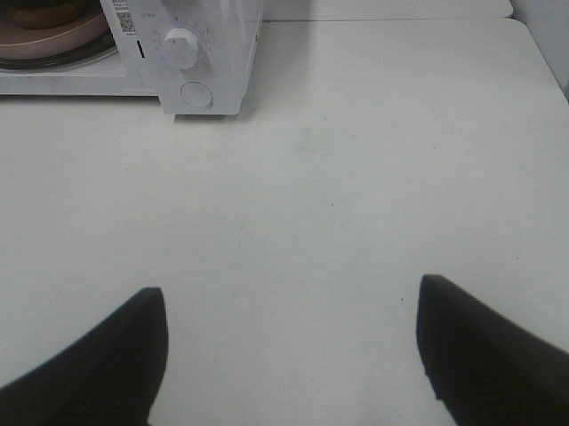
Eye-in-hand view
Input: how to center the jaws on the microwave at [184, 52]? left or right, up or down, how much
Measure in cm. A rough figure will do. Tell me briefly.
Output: Just 9 centimetres to the left and 5 centimetres up.
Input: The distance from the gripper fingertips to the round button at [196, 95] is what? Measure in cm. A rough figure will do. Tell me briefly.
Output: Around 43 centimetres, I'd say.
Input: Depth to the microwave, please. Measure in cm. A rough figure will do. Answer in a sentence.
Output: It's roughly 45 centimetres from the lens.
